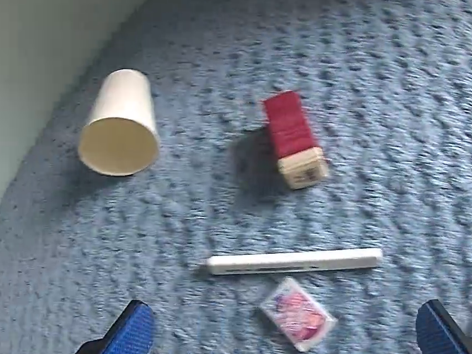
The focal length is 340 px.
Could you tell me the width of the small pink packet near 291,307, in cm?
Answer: approximately 3 centimeters
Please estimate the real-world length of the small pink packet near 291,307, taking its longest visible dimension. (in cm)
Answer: approximately 4 centimeters
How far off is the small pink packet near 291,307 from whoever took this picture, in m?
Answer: approximately 0.22 meters
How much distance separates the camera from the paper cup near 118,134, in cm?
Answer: approximately 25 centimeters
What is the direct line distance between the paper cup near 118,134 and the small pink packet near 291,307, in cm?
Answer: approximately 19 centimeters
